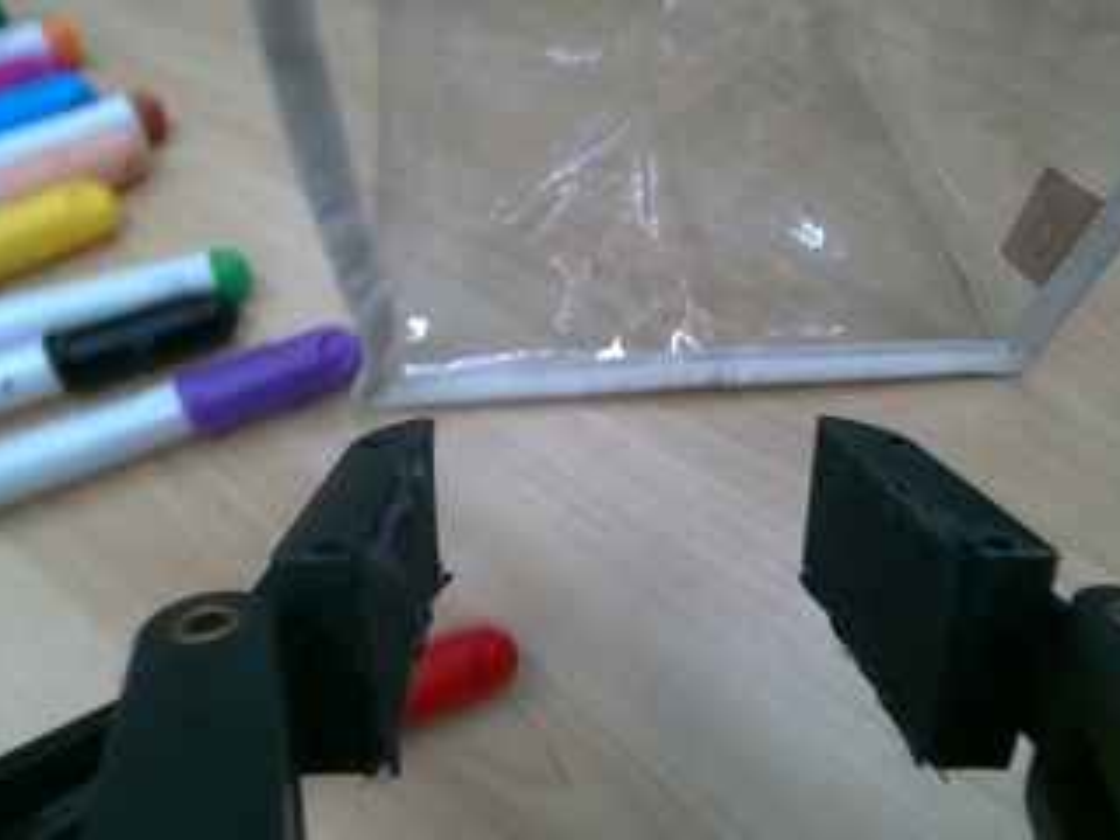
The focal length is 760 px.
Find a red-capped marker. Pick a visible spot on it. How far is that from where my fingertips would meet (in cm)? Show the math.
Where the fingertips would meet: pixel (619, 464), depth: about 11.2 cm
Red-capped marker: pixel (470, 663), depth: about 16.3 cm
Ahead = object depth - fingertip depth = 16.3 - 11.2 = 5.1 cm
Right of the fingertips: about -2.8 cm
Down from the fingertips: about 4.6 cm
Total distance = sqrt(ahead^2 + right^2 + down^2) = sqrt(5.1^2 + (-2.8)^2 + 4.6^2) = 7.4 cm
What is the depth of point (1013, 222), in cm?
27.6
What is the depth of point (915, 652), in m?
0.08
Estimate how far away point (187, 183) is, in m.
0.25
